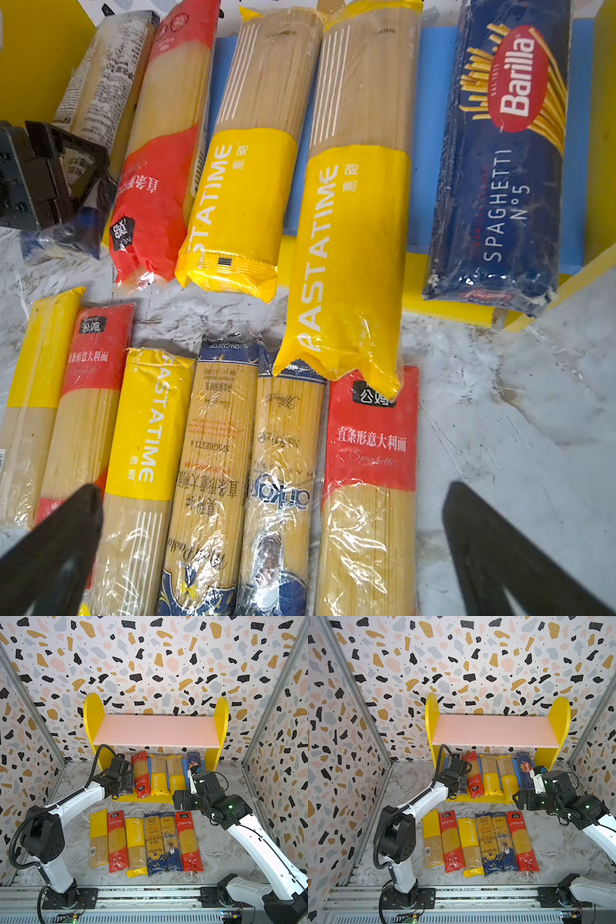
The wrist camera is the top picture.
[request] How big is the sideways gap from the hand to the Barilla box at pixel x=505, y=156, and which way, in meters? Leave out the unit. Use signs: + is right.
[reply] 0.140
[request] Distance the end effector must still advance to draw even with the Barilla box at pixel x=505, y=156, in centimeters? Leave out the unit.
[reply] 15.6
